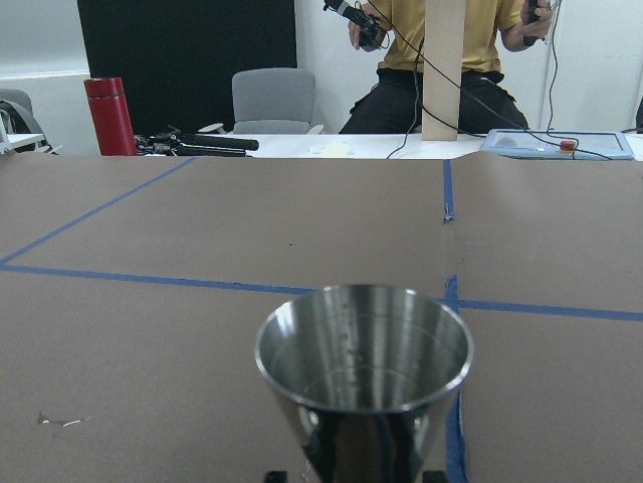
- checking depth order, the point at (265, 223) or the point at (574, 366) nearer the camera?
- the point at (574, 366)
- Report the depth value at the point at (296, 327). A rough figure will do.
- 122 millimetres
- Depth to the point at (439, 240), please. A rough figure will do.
- 430 millimetres
- Which one is less deep in the scene, the point at (444, 79) or the point at (533, 216)?
- the point at (533, 216)
- Between the point at (444, 79) and the point at (533, 216), what's the distance? A rough figure will do.
- 831 millimetres
- what is distance of the point at (495, 30) to the camera
A rough figure will do.
- 1545 millimetres
